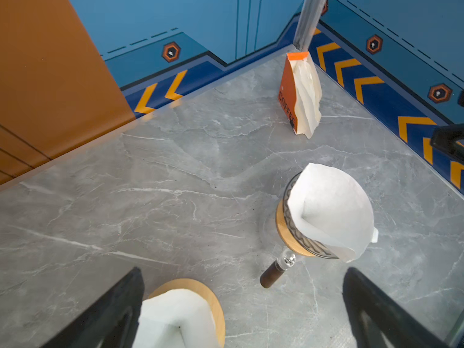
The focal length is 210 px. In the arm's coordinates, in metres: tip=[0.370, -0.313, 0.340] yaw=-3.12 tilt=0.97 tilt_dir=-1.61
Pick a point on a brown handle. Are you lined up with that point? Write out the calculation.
Brown handle: pixel (272, 273)
Going straight down, the gripper lands at: (226, 282)
Offset right in the image ≈ 0.071 m
Offset up in the image ≈ 0.009 m
Image right, in the arm's axes = (cos(yaw), sin(yaw)) = (cos(-3.12), sin(-3.12)) = (-1.000, -0.022)
Image up, in the arm's axes = (-sin(yaw), cos(yaw)) = (0.022, -1.000)
Move = offset right × image right + offset up × image up = 0.071 × (-1.000, -0.022) + 0.009 × (0.022, -1.000) = (-0.071, -0.011) m
Goal = tip + move = (0.370, -0.313) + (-0.071, -0.011) = (0.299, -0.324) m
Length of the move = √((-0.071)² + (-0.011)²) = 0.072 m
Lined up (within 0.02 m)? 0.072 ≥ 0.02, so no
